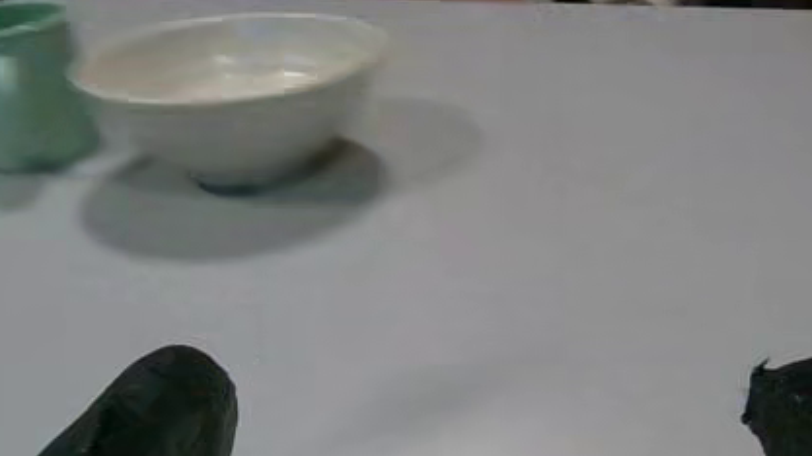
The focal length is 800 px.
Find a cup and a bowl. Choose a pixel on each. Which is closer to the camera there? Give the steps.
Cup: pixel (0, 55), depth ≈ 41.0 cm
Bowl: pixel (226, 69), depth ≈ 46.6 cm
Compare the depths: 41.0 < 46.6
Answer: cup
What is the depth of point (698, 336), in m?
0.293
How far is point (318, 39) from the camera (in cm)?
45.4
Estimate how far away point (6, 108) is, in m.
0.422
